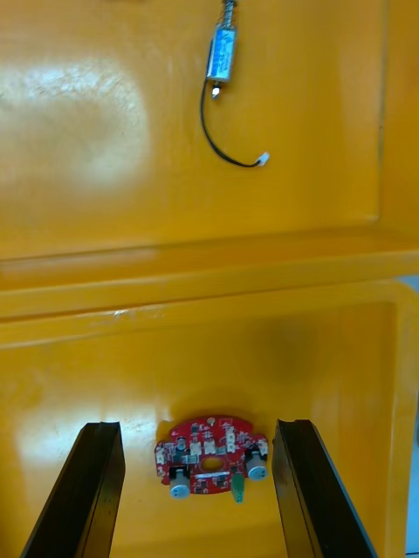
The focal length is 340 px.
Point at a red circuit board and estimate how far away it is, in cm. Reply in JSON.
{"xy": [191, 445], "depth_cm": 26.7}
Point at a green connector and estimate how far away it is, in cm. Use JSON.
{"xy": [237, 481], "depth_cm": 28.4}
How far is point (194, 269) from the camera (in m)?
0.185
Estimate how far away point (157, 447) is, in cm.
26.7
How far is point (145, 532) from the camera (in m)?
0.301
